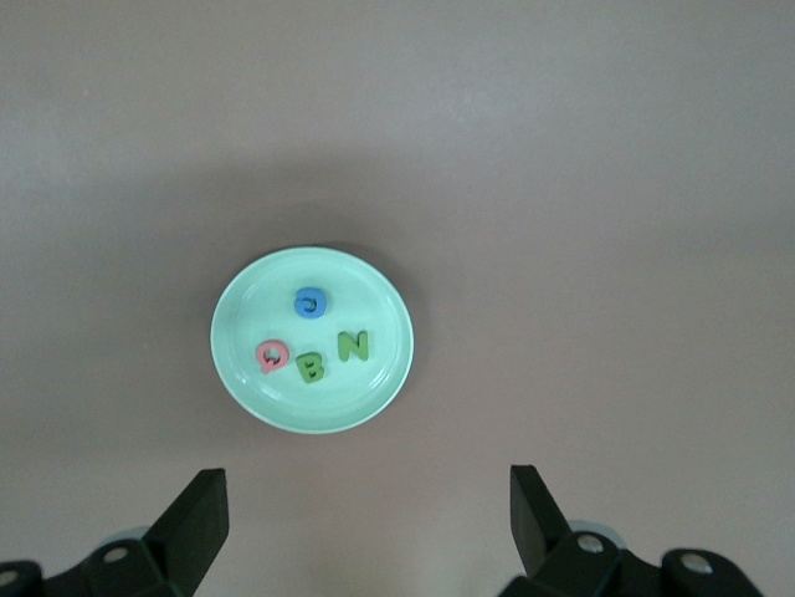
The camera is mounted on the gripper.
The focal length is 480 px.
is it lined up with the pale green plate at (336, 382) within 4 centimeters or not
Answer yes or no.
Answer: No
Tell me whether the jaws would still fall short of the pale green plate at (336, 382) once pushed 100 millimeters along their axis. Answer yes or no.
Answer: Yes
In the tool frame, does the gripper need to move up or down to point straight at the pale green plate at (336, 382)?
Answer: Down
